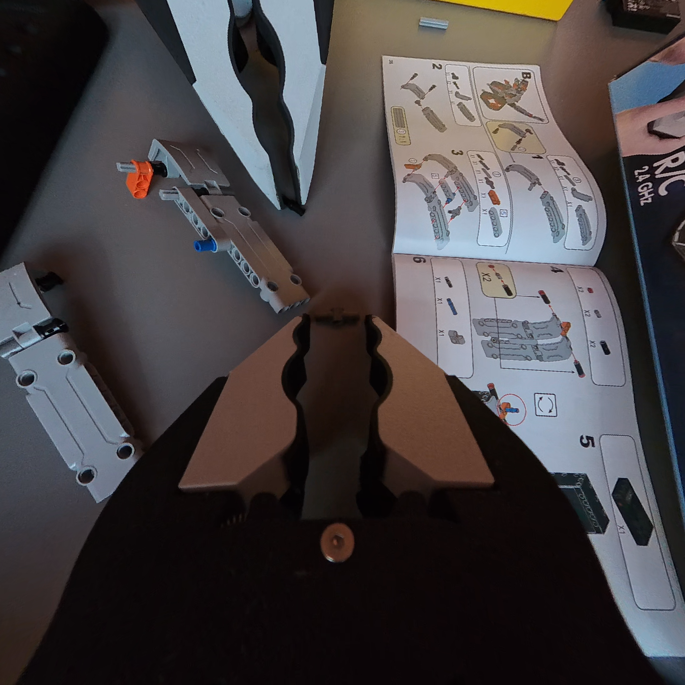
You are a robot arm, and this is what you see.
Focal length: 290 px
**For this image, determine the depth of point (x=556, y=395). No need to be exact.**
15 cm

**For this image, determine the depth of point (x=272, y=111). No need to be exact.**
20 cm

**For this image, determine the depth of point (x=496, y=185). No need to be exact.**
17 cm

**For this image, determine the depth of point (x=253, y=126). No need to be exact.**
14 cm

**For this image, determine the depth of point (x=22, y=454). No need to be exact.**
13 cm

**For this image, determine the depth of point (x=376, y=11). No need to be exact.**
24 cm

